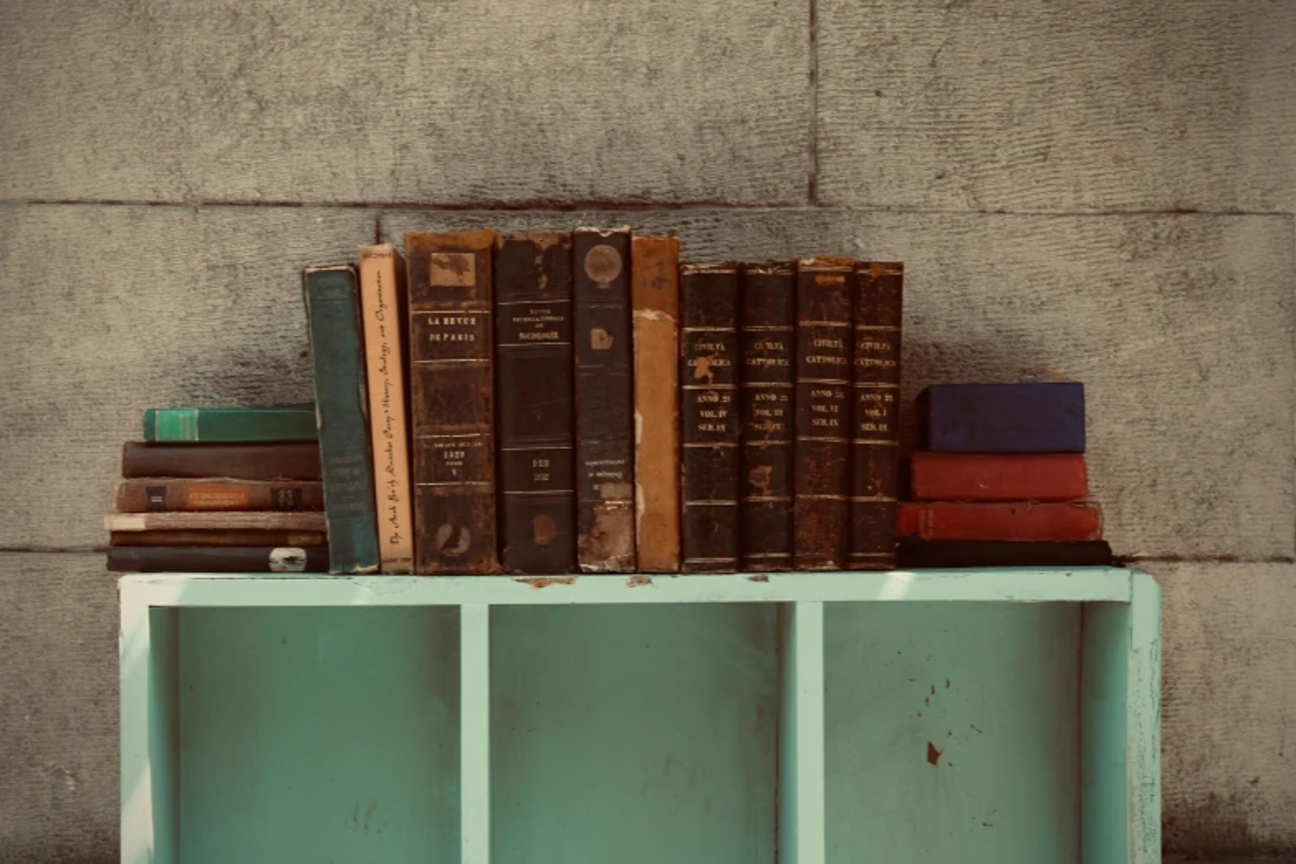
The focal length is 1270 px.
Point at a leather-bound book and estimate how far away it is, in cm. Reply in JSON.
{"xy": [452, 399], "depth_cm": 87.3}
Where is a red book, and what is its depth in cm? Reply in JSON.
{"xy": [1000, 520], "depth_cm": 93.3}
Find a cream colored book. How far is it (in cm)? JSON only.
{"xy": [389, 403], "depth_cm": 87.8}
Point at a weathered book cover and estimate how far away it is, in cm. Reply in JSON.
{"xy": [603, 401], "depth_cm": 87.5}
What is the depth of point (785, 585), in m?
0.88
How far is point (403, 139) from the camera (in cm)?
110.6
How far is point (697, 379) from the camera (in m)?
0.88
